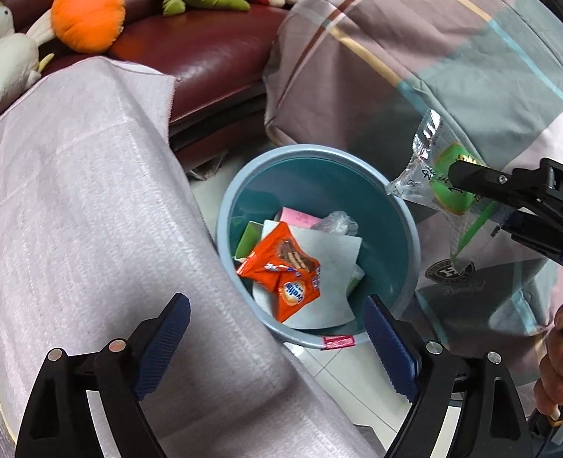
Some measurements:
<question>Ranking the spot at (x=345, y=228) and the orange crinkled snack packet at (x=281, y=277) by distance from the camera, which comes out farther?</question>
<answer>spot at (x=345, y=228)</answer>
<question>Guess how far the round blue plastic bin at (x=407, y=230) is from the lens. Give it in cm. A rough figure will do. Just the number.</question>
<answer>27</answer>
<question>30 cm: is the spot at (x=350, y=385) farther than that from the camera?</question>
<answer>yep</answer>
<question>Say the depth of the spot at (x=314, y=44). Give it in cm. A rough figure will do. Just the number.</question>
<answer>26</answer>
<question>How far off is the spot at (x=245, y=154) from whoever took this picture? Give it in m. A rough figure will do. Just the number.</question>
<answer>0.80</answer>
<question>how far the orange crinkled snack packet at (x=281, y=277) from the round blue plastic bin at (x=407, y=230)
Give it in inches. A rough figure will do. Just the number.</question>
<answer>6</answer>
